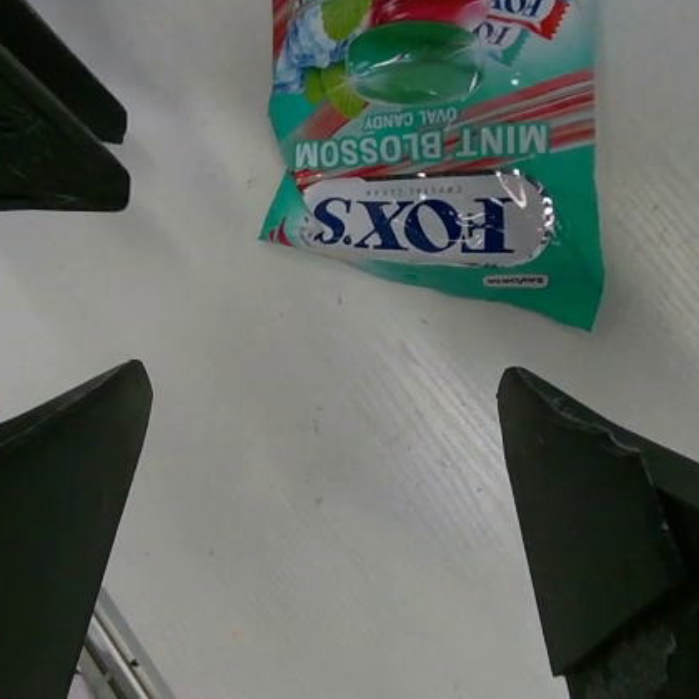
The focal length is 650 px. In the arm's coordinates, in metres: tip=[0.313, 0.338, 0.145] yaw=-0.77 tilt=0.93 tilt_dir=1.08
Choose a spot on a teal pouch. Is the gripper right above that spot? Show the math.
Teal pouch: pixel (433, 100)
Spot straight below the gripper: (439, 347)
Error right in the picture ~ 0.004 m
Error up in the picture ~ 0.090 m
Picture right, in the arm's axes = (cos(yaw), sin(yaw)) = (cos(-0.77), sin(-0.77)) = (0.718, -0.696)
Picture up, in the arm's axes = (-sin(yaw), cos(yaw)) = (0.696, 0.718)
Move = error right * picture right + error up * picture up = 0.004 * (0.718, -0.696) + 0.090 * (0.696, 0.718) = (0.066, 0.062) m
Target = tip + move = (0.313, 0.338) + (0.066, 0.062) = (0.379, 0.400) m
Length of the move = sqrt(0.066**2 + 0.062**2) = 0.091 m
Lined up (within 0.02 m)? 0.091 >= 0.02, so no
